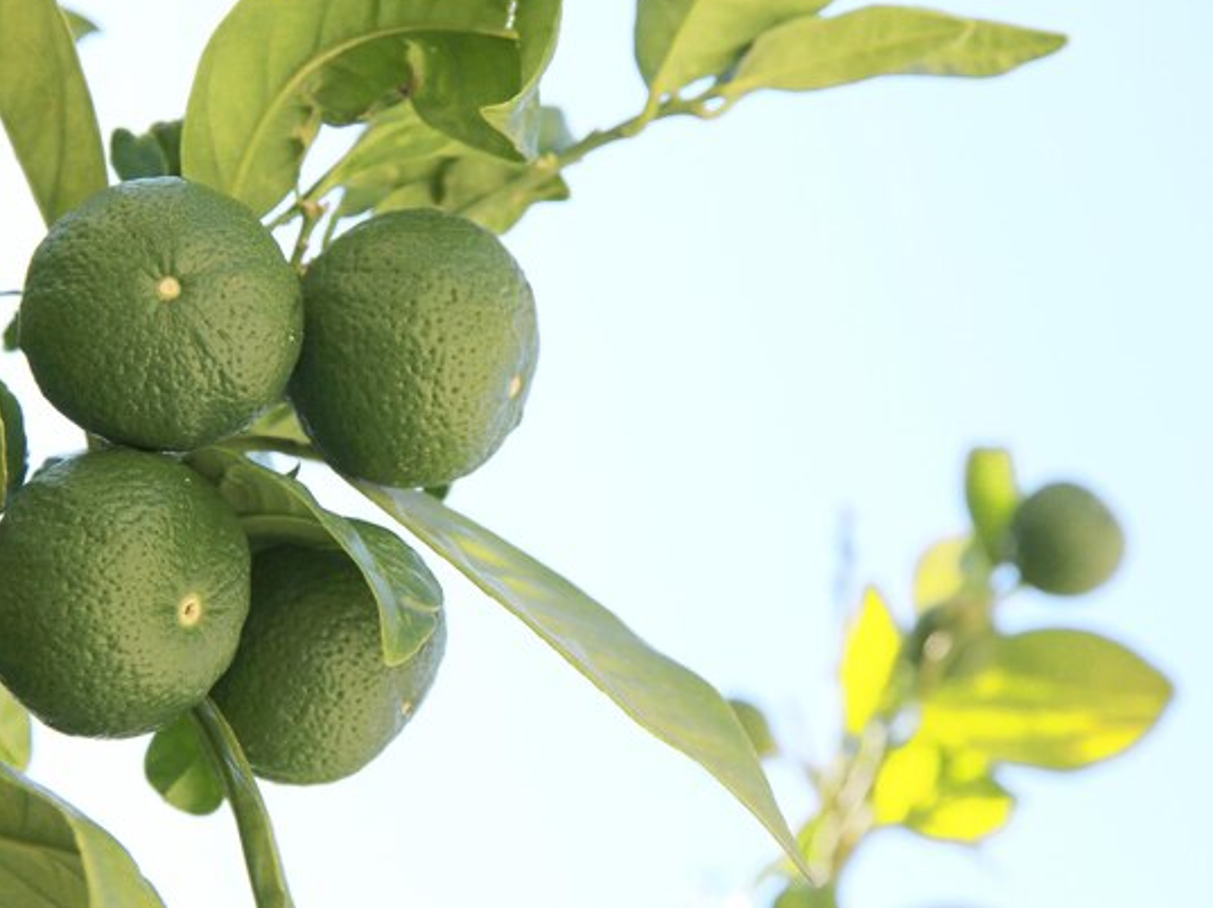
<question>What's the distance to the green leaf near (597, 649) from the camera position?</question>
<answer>658 millimetres.</answer>
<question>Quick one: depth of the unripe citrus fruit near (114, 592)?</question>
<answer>635 millimetres.</answer>
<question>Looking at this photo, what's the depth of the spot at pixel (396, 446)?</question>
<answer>665 millimetres.</answer>
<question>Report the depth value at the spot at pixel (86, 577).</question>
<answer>631 millimetres.</answer>
